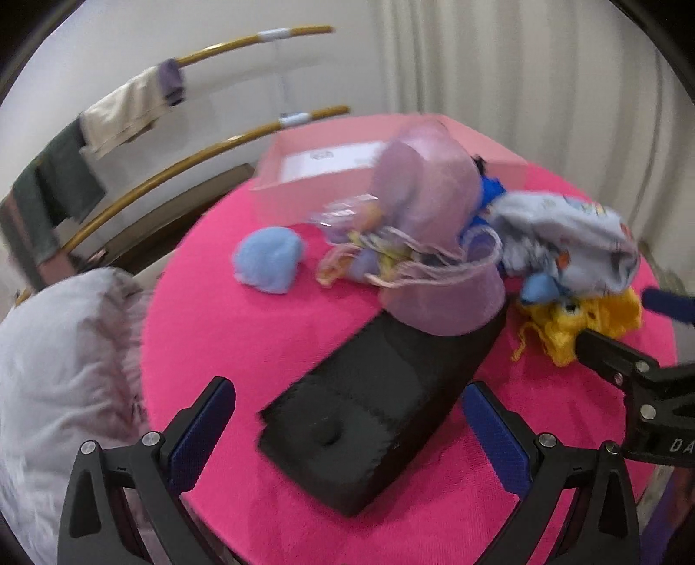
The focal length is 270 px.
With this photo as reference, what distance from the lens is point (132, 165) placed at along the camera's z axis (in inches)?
35.91

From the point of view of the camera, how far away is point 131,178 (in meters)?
0.95

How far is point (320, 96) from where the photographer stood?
4.255ft

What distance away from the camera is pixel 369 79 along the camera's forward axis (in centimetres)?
130.7

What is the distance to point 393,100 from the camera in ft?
4.82

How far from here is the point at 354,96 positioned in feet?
4.51
